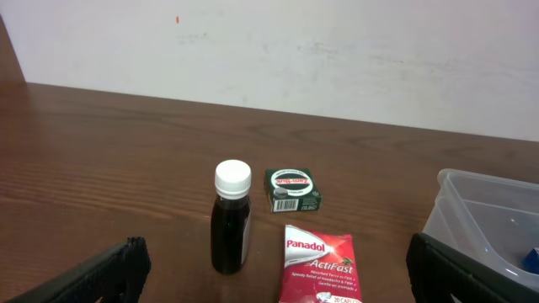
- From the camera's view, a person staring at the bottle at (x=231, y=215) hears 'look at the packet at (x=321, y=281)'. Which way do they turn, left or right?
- right
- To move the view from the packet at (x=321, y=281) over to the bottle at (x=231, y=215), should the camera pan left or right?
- left
